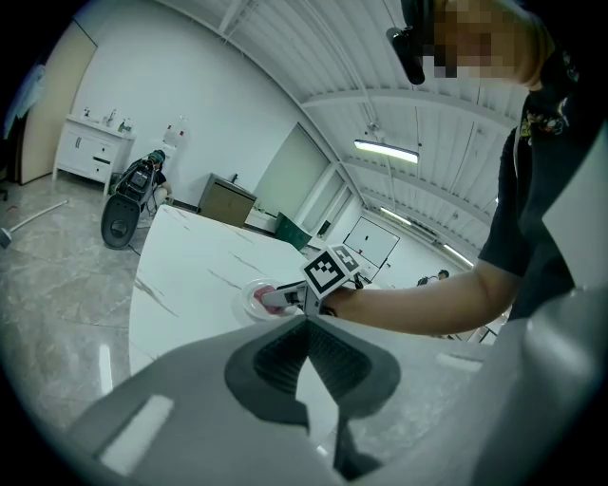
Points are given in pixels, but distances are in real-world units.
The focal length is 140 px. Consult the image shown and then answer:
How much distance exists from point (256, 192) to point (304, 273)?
3099mm

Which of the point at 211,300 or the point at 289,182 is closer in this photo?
the point at 211,300

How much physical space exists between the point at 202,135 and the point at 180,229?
2.477 m

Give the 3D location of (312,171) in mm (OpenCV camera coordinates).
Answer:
(185, -1904, 3539)

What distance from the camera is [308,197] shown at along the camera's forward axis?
3916 mm

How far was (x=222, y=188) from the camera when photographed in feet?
6.424

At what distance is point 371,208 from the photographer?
4645mm

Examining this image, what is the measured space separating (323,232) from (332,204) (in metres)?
0.967

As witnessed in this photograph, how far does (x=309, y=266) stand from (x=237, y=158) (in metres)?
2.838

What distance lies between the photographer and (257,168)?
2588 mm

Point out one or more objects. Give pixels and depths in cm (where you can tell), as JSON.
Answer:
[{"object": "plate", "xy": [254, 303], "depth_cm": 29.1}, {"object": "dark bin", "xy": [124, 214]}]

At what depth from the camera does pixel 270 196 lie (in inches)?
125.06

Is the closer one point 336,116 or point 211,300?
point 211,300

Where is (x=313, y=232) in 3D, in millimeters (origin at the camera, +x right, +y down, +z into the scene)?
(261, -367, 4662)

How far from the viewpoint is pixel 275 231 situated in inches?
136.64

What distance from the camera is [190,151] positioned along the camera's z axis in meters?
1.673

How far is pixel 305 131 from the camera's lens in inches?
108.76

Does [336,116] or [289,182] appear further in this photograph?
[289,182]
